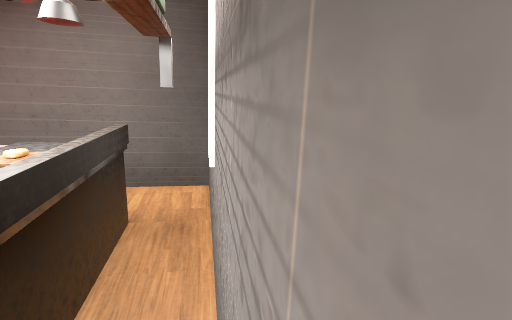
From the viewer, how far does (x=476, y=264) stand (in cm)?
9.1

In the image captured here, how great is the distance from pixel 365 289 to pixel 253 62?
0.421 metres

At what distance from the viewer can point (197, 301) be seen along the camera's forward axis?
6.937 feet

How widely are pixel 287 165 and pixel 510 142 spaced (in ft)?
0.717

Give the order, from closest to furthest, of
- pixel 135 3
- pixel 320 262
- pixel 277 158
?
1. pixel 320 262
2. pixel 277 158
3. pixel 135 3

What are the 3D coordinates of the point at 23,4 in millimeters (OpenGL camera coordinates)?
(-3035, 2030, -3680)

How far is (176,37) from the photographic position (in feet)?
13.430

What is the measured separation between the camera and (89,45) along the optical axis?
3.922 m

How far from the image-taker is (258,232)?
0.454 meters

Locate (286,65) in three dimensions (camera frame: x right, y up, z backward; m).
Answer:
(0.032, 0.100, -0.297)

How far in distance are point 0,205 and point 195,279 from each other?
5.100ft

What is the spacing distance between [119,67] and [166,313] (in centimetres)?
344.3

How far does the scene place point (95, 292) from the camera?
2.165 metres

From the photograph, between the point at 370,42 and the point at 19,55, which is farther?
the point at 19,55

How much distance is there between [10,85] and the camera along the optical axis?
386.7 centimetres

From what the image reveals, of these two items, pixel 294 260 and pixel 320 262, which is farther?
pixel 294 260

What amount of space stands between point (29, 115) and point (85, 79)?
0.937 metres

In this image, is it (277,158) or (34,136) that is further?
(34,136)

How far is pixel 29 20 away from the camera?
3.732m

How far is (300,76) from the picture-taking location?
255 millimetres

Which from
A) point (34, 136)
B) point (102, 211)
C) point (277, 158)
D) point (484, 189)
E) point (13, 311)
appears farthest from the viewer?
point (34, 136)

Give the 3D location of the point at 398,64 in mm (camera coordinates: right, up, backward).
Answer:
(64, 43, -127)

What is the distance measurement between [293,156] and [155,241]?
2.978 meters
